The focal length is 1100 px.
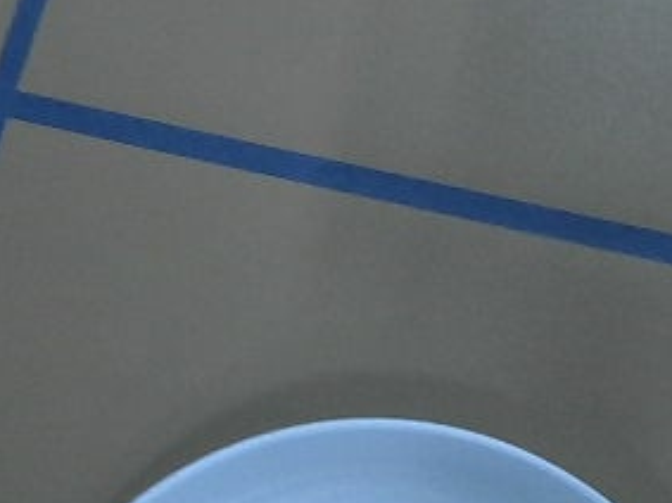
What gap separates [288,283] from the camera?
373mm

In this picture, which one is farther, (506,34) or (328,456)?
(506,34)

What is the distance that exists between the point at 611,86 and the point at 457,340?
10.0 centimetres

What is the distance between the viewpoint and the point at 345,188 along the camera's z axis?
0.374 m

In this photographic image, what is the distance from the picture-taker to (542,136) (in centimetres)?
36.4

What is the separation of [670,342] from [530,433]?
5.4 centimetres

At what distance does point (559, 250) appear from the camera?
1.174ft

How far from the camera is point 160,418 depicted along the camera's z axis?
374 millimetres

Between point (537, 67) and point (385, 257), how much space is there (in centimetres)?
8.3

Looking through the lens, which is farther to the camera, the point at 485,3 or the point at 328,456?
the point at 485,3

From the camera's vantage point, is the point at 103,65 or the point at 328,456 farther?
the point at 103,65

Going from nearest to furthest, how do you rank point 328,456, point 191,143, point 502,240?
point 328,456 < point 502,240 < point 191,143

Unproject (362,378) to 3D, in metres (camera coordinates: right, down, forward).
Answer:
(0.009, 0.042, 0.364)

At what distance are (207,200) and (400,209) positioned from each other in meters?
0.066

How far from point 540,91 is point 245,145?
102 mm

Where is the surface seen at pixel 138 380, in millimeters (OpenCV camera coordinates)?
(-64, 42, 377)

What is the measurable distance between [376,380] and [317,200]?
0.064 m

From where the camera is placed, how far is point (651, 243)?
353 mm

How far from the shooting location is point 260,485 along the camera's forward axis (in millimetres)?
344

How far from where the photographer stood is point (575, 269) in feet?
1.168

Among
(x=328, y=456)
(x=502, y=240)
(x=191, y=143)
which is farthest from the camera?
(x=191, y=143)

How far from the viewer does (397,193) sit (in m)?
0.371

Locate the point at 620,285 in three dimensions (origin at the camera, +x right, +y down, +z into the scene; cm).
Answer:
(9.3, 1.2, 35.2)
